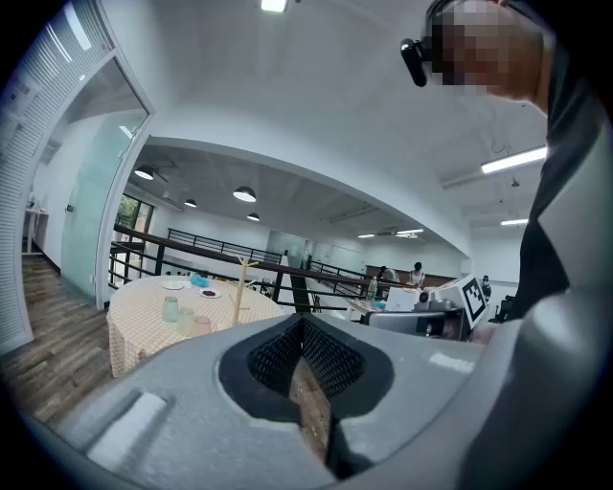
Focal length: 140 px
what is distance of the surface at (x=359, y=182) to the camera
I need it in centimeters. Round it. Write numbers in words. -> One hundred eighty-three centimetres
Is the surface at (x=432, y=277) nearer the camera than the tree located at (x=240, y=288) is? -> No
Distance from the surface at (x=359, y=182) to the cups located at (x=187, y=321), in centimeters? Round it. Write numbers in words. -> Two hundred eighteen centimetres
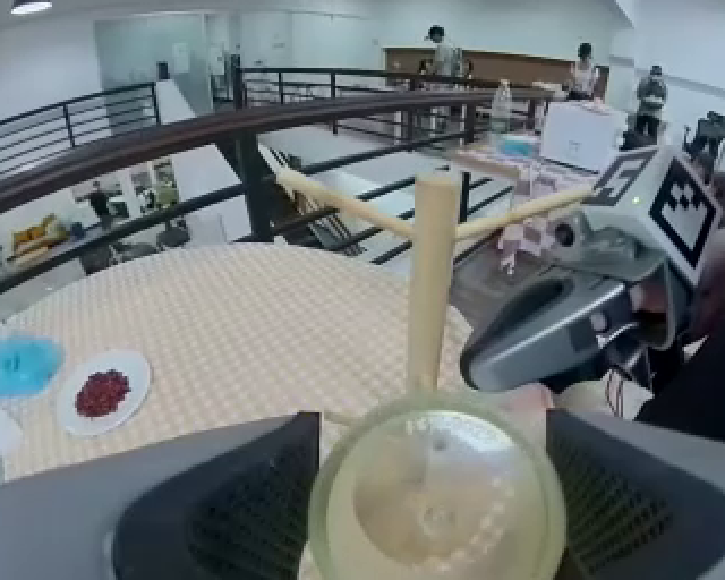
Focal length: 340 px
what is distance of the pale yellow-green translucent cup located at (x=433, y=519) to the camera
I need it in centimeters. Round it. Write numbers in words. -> Eight centimetres
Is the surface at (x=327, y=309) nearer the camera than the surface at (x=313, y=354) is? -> No
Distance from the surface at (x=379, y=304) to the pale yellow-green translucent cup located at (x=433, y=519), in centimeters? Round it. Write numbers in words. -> Fifty-two centimetres
